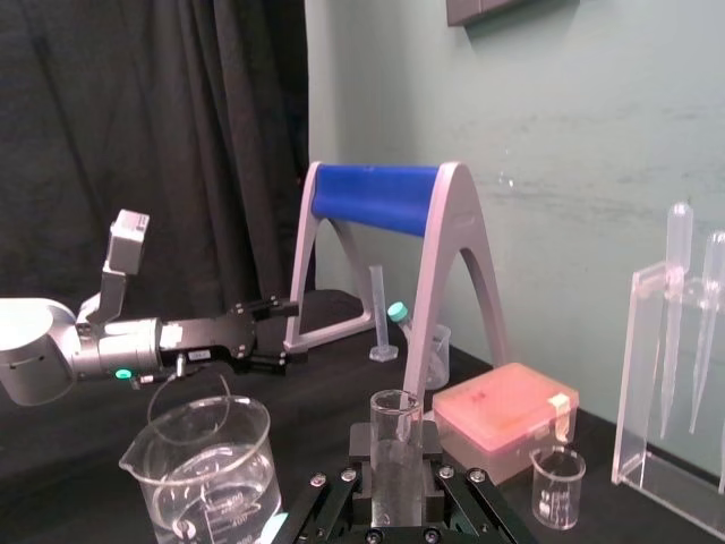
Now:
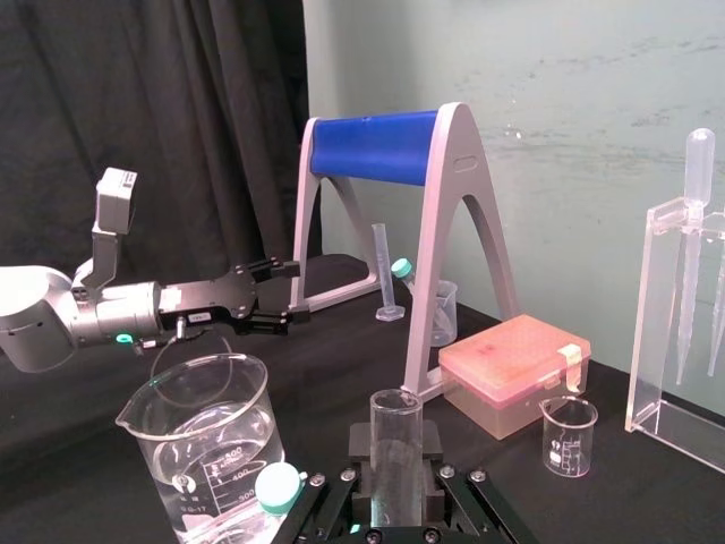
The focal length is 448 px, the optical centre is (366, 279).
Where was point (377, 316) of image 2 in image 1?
[371, 356]
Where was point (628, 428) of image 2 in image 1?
[614, 480]
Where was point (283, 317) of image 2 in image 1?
[282, 358]
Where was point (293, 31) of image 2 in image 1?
[297, 72]
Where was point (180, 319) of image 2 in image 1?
[180, 356]
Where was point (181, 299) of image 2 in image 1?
[182, 337]
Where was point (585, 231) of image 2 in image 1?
[573, 278]
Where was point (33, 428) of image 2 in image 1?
[21, 462]
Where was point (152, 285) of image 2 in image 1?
[154, 321]
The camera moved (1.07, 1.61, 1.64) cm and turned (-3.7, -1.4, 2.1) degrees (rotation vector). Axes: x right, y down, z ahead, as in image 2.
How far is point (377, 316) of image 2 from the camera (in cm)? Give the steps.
In image 1: (371, 356)
Lens distortion: small
With the camera's turn undone = (371, 356) rotated by (3.7, 1.4, -2.1) degrees = (384, 326)
Parallax in y = 326 − 316 = 10 px
Pixels from centre = 326 − 279 = 47 px
Depth = (focal length × move down − pixels from centre × move ahead) ÷ parallax = (448 × 1.61 − 47 × 1.64) ÷ 10 = (721.28 − 77.08) ÷ 10 = 644.2 ÷ 10 = 64.4 cm
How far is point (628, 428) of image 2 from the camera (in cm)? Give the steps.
In image 1: (614, 480)
Lens distortion: small
With the camera's turn undone = (614, 480) rotated by (3.7, 1.4, -2.1) degrees = (628, 440)
Parallax in y = 440 − 428 = 12 px
Pixels from centre = 440 − 279 = 161 px
Depth = (focal length × move down − pixels from centre × move ahead) ÷ parallax = (448 × 1.61 − 161 × 1.64) ÷ 12 = (721.28 − 264.04) ÷ 12 = 457.24 ÷ 12 = 38.1 cm
